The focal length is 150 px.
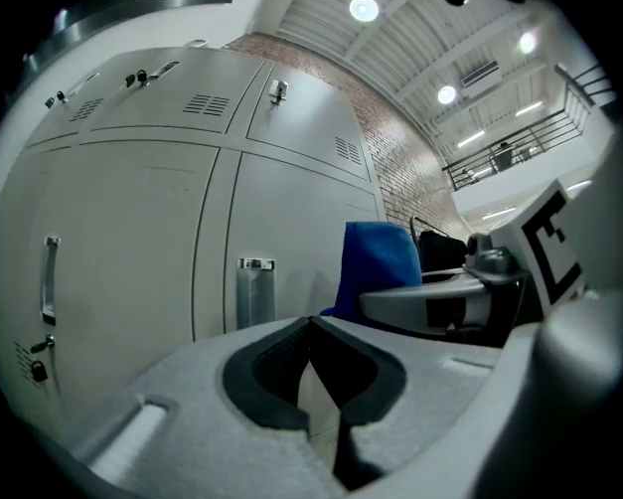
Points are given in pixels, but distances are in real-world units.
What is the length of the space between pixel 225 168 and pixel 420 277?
0.827ft

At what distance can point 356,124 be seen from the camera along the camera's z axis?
355mm

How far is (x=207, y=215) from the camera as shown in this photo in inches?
5.67

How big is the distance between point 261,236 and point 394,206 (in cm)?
130.6

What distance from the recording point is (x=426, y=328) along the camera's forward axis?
8.2 centimetres

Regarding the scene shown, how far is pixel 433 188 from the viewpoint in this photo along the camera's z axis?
2.09 m

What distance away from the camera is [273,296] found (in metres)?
0.16

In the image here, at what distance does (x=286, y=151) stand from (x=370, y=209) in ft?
0.61

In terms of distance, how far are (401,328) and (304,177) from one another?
0.23m

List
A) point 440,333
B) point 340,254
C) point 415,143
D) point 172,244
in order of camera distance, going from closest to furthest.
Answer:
point 440,333 → point 172,244 → point 340,254 → point 415,143

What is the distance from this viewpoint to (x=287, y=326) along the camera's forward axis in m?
0.09

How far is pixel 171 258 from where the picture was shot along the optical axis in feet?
0.39

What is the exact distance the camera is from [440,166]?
339.5 cm

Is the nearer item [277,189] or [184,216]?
[184,216]

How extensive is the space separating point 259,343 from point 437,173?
14.582 ft

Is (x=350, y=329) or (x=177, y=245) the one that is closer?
(x=350, y=329)

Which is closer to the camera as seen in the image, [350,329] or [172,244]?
[350,329]

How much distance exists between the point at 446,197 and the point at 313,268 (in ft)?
13.33

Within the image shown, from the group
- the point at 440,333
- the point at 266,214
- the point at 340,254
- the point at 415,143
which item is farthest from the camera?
the point at 415,143

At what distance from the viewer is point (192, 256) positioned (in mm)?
130

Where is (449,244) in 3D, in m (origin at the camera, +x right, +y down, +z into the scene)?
(0.893, -0.033, 0.770)

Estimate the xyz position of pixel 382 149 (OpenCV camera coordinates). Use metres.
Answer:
(0.756, -1.067, 1.340)

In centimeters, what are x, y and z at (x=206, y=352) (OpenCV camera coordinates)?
(-5.0, 4.9, 5.4)
